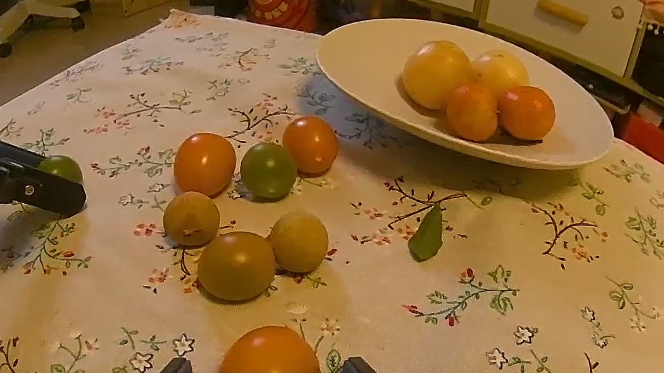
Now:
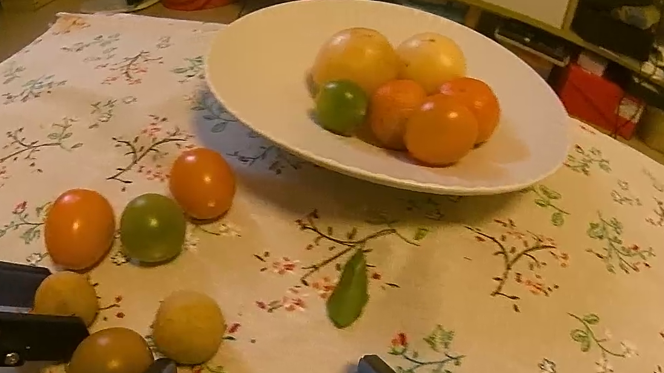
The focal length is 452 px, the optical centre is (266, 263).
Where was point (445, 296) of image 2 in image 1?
[505, 248]
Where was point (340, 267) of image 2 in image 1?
[420, 219]
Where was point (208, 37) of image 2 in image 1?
[310, 43]
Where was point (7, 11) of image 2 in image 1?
[96, 15]
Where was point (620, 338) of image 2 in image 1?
[651, 304]
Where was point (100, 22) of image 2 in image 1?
[209, 22]
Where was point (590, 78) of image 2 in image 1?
[648, 128]
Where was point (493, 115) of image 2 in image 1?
[549, 115]
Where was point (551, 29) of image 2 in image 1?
[613, 77]
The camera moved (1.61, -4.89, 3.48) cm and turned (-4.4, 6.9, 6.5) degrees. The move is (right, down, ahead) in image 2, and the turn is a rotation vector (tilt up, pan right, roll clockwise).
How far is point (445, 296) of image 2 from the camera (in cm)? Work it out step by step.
Match in image 1: (505, 248)
Lens distortion: too large to triangulate
Depth ≈ 17.7 cm
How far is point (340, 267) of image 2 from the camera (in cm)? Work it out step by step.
Match in image 1: (420, 219)
Lens distortion: too large to triangulate
Depth ≈ 19.3 cm
